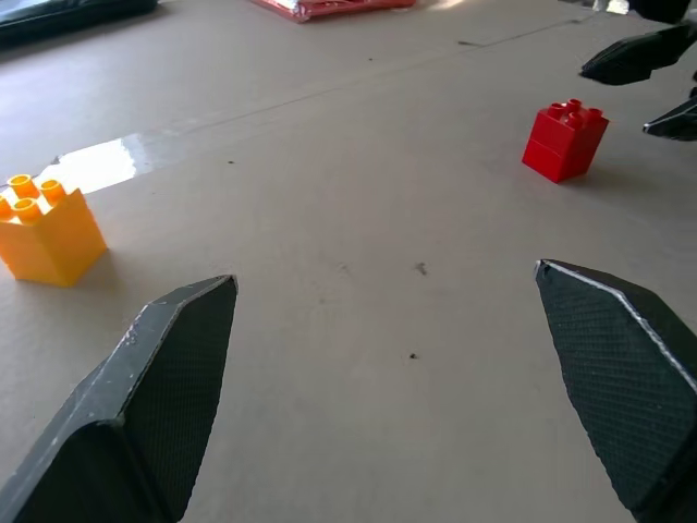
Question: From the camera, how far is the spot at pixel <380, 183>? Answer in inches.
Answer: approximately 10.7 inches

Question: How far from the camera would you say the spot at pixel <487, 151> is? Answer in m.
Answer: approximately 0.307 metres

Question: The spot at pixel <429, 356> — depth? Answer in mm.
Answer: approximately 172 millimetres

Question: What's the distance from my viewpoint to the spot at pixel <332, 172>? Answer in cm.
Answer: approximately 28.2 centimetres

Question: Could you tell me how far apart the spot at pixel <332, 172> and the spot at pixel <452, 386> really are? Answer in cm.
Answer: approximately 16.7 centimetres

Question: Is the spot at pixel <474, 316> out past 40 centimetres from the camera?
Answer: no

